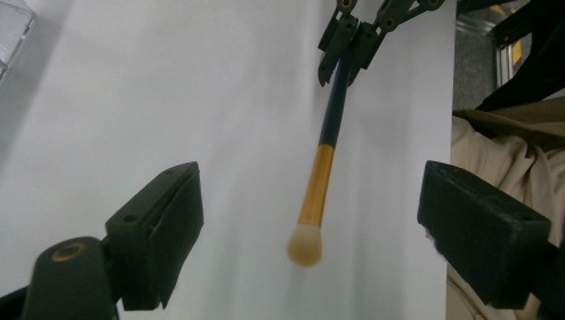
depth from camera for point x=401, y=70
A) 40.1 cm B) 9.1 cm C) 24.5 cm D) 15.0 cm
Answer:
C
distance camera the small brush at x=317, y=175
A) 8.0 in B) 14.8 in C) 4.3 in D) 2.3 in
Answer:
C
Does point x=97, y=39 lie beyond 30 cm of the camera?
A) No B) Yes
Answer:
A
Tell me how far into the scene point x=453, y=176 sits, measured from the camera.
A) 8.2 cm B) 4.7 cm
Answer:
A
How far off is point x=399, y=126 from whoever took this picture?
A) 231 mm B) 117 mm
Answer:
A
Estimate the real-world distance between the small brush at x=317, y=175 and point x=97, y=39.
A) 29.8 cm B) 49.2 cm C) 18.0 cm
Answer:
C
